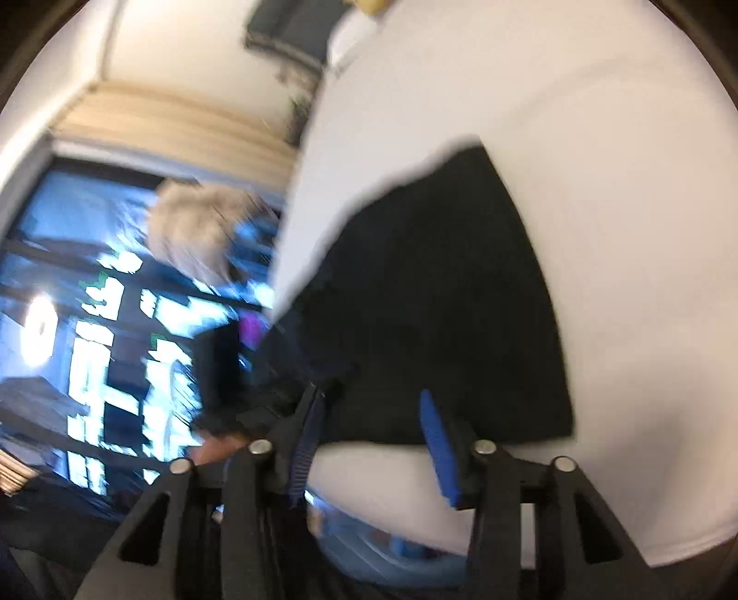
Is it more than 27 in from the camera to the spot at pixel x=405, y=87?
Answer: No
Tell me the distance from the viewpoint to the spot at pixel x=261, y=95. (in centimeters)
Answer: 145.2 cm
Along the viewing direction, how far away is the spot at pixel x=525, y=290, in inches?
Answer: 6.3 in
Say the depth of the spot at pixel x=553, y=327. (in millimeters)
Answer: 140 mm
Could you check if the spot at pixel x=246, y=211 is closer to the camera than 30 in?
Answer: No
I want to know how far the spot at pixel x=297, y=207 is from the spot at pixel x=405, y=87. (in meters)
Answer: 0.398 m
